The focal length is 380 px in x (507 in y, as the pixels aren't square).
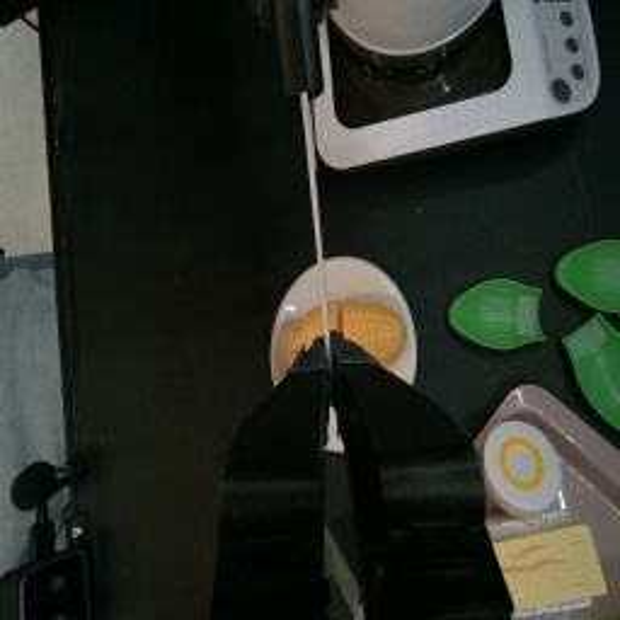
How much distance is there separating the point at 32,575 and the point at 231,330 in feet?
0.637

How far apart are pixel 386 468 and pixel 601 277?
0.263 meters

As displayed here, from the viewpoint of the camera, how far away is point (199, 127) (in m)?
0.361

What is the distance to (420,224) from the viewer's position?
0.972 feet

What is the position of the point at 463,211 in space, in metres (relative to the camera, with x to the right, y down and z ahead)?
(0.118, -0.057, 0.290)

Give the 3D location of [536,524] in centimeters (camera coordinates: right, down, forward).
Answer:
(13.7, 9.7, 22.7)

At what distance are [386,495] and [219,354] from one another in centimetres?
25.6

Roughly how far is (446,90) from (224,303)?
21.9 cm

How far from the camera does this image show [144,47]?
15.66 inches

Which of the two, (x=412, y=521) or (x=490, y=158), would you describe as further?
(x=490, y=158)

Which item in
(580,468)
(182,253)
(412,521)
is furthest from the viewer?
(182,253)

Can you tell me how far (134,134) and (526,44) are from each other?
34.7cm

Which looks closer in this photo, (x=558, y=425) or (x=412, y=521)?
(x=412, y=521)

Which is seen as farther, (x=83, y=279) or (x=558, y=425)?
(x=83, y=279)

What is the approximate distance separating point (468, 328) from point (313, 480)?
0.749ft

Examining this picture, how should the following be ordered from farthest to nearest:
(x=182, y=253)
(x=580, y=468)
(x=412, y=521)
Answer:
1. (x=182, y=253)
2. (x=580, y=468)
3. (x=412, y=521)

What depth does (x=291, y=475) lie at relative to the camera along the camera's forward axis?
72mm

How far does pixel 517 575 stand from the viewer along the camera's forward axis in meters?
0.219

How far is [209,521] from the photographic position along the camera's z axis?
0.946ft

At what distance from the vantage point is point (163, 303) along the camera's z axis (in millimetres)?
333

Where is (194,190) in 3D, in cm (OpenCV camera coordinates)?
(-10.5, -8.3, 34.9)

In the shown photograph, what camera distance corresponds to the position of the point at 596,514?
0.236 metres

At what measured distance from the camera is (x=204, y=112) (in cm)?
36.3
